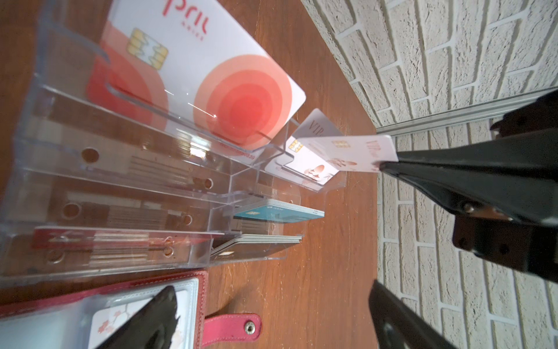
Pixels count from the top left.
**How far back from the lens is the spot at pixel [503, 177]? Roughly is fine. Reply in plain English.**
The camera sees the spot at pixel [503, 177] at a depth of 0.11 m.

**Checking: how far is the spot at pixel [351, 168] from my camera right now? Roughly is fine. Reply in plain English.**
The spot at pixel [351, 168] lies at roughly 0.16 m from the camera.

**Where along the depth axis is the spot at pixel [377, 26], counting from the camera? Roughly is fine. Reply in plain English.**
From where the picture was taken, the spot at pixel [377, 26] is about 0.39 m away.

